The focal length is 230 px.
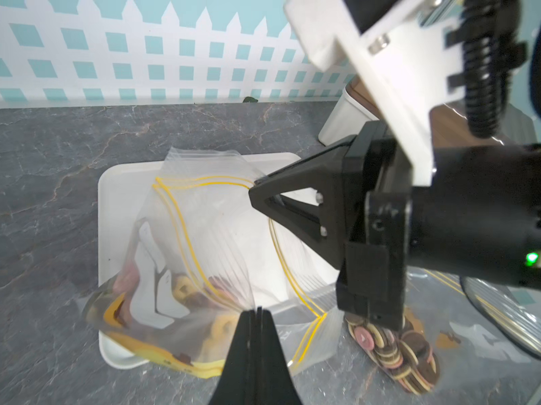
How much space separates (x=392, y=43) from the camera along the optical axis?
0.277ft

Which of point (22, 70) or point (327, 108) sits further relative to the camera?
point (327, 108)

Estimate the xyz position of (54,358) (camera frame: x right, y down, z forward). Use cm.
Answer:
(-24.2, 16.4, 23.9)

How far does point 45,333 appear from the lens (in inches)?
9.64

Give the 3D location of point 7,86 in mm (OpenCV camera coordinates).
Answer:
(-446, -184, 346)

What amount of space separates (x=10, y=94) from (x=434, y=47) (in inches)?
23.37

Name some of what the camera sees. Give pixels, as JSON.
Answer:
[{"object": "bag", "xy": [207, 227]}]

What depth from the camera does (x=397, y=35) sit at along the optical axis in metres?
0.083

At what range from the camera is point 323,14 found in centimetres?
9.0

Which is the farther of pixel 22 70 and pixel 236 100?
pixel 236 100

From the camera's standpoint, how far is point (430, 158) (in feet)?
0.297

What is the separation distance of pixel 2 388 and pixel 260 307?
328 mm

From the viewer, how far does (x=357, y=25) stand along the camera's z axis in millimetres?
85

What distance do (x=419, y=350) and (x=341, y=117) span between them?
1.313 feet

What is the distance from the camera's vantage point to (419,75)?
8.7cm

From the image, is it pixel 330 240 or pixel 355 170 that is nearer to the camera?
pixel 355 170

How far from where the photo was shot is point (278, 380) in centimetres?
6.3

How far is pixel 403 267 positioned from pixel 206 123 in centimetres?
46.3
